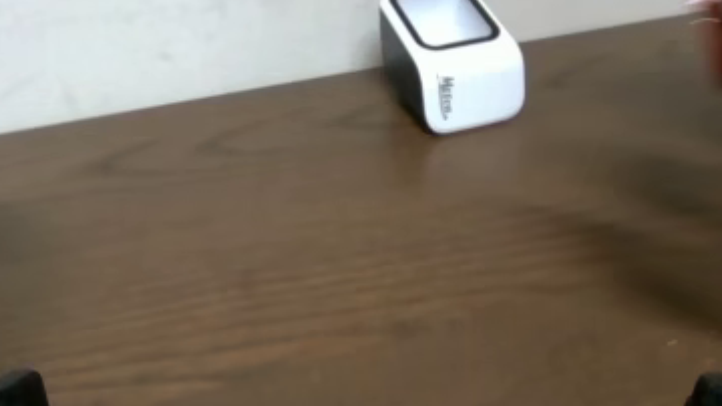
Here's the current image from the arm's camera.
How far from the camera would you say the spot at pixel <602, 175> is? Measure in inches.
17.9 in.
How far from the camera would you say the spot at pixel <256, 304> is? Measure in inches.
14.4 in.
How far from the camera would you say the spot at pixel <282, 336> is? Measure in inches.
13.6 in.
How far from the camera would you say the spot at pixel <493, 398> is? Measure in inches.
11.9 in.
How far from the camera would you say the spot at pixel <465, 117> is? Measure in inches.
20.0 in.
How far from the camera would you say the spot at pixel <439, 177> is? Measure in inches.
18.3 in.
